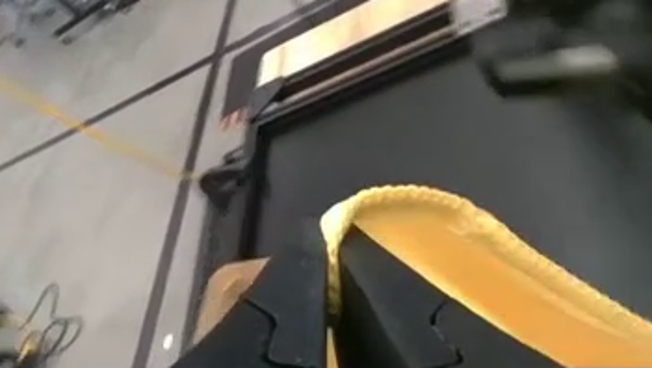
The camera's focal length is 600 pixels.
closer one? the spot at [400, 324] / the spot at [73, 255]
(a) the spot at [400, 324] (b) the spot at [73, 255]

a

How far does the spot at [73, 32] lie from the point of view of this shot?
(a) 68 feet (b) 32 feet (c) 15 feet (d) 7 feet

c

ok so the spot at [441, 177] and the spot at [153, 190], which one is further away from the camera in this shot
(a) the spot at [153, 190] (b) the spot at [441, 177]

a

